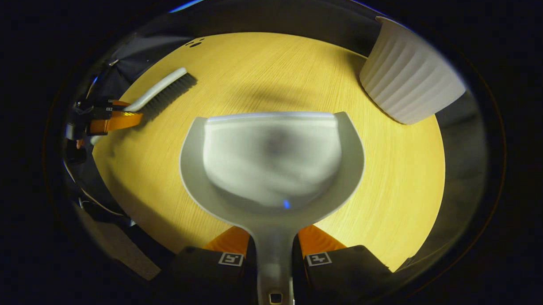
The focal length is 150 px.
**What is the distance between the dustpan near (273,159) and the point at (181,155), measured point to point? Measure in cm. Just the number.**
10.7

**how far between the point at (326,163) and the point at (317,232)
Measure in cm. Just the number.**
9.1

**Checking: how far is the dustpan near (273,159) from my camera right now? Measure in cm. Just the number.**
16.7

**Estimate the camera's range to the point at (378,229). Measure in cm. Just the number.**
15.0

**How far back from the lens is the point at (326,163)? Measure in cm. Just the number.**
16.0

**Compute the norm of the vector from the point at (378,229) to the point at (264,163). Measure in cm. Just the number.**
23.1

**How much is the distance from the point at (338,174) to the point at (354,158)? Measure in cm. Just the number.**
2.9

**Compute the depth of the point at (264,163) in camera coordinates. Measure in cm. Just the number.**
16.6

